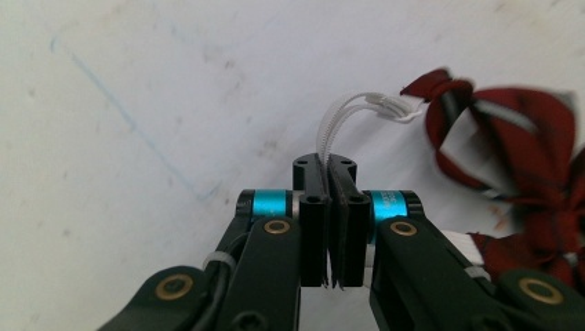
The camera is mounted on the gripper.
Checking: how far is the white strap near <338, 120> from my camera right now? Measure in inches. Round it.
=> Around 6 inches
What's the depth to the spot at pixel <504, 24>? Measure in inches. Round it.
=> Around 6 inches
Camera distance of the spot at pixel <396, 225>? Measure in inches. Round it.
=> Around 3 inches
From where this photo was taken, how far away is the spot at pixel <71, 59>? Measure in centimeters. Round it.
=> Around 19 centimeters
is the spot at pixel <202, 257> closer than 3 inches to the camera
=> No
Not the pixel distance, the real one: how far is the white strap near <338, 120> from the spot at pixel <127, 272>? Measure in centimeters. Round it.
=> Around 13 centimeters
